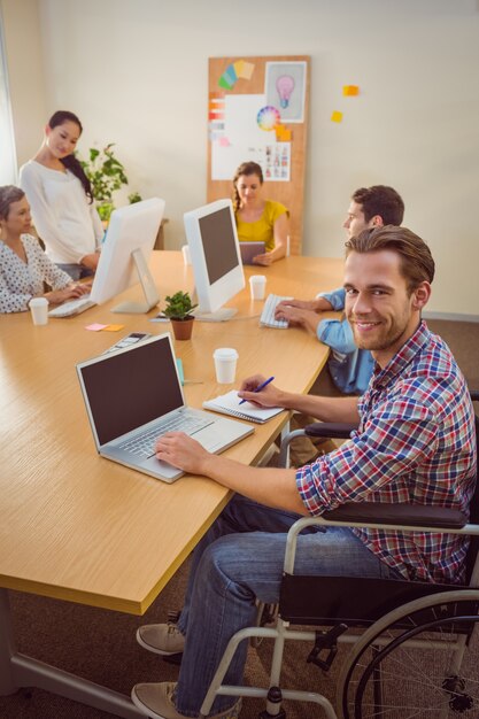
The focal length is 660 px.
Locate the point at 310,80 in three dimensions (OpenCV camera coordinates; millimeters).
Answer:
(525, -2053, 4895)

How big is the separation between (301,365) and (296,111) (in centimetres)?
333

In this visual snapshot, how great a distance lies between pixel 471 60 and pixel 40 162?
9.95ft

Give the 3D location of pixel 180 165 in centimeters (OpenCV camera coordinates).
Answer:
(-48, -157, 539)

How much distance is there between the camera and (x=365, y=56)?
473 centimetres

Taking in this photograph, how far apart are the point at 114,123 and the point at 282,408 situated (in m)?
4.28

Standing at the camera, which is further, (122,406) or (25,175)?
(25,175)

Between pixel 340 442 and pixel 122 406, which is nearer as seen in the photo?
pixel 122 406

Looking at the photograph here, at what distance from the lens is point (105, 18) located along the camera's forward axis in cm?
519

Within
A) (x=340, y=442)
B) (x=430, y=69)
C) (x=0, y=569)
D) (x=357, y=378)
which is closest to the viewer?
(x=0, y=569)

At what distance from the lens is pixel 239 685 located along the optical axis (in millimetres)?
1465

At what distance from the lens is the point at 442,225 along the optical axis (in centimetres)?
495

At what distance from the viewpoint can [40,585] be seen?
1.15 metres

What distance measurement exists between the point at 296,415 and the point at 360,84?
10.5ft

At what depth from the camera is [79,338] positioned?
8.12ft

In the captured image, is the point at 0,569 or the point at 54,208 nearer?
the point at 0,569

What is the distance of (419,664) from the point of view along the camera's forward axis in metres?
1.49

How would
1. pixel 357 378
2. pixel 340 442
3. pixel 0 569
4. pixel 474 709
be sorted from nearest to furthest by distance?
pixel 0 569
pixel 474 709
pixel 357 378
pixel 340 442

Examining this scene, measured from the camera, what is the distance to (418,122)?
4781 mm

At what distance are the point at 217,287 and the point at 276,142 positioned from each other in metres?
2.84

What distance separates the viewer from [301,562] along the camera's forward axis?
1.42m

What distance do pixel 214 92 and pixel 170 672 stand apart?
437 cm

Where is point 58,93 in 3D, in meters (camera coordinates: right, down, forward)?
(-1.50, -2.19, 5.48)
